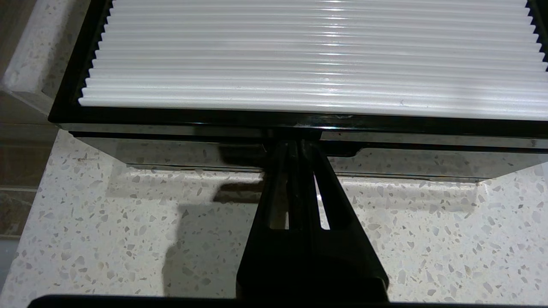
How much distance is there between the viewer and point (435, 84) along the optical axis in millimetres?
122

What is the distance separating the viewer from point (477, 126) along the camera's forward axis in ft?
0.373

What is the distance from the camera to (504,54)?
12.5 centimetres

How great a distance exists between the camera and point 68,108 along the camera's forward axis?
11.6 cm

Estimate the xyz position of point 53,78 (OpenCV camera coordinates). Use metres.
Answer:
(-0.132, -0.047, 0.165)

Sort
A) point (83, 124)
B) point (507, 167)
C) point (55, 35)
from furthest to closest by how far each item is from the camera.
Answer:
point (55, 35) > point (507, 167) > point (83, 124)

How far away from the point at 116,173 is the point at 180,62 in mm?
96

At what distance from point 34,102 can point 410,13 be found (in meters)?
0.215

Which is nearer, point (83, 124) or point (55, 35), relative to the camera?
point (83, 124)

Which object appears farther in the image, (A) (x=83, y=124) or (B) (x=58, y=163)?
(B) (x=58, y=163)

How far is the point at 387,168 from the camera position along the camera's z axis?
0.157 m

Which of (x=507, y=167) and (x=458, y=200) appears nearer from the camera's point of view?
(x=507, y=167)

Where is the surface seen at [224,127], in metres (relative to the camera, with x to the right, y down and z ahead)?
(-0.021, -0.012, 0.116)

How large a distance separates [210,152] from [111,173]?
0.270 ft

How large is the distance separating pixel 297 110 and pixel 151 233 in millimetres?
116

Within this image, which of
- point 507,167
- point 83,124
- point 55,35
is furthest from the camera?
point 55,35

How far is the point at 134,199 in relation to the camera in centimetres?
17.4

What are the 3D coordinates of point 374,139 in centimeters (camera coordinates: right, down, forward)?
(4.3, -0.8, 12.1)

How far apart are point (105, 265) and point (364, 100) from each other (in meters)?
0.166

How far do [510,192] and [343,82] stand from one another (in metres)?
0.135

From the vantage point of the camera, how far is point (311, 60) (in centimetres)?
12.6

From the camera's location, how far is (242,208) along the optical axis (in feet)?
0.561

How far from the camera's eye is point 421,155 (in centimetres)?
13.6
